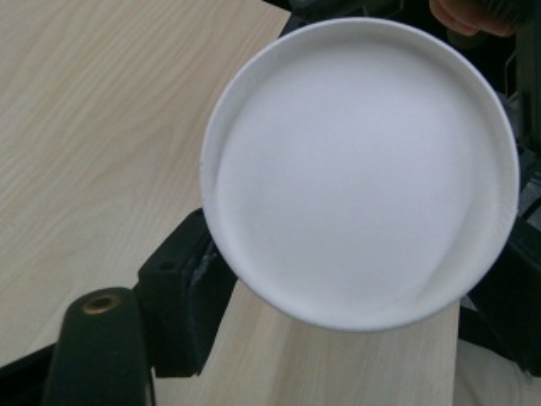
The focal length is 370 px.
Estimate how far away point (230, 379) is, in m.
0.20
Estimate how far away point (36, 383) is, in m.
0.06
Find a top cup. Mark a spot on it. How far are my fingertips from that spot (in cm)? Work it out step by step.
Where the fingertips would meet: pixel (344, 227), depth ≈ 11.4 cm
Top cup: pixel (360, 176), depth ≈ 7.8 cm
Ahead = object depth − fingertip depth = 7.8 − 11.4 = -3.6 cm
Right of the fingertips ≈ 0.1 cm
Down from the fingertips ≈ -1.3 cm
Straight-line distance = √(ahead² + right² + down²) = √((-3.6)² + 0.1² + (-1.3)²) = 3.8 cm
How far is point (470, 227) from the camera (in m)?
0.08
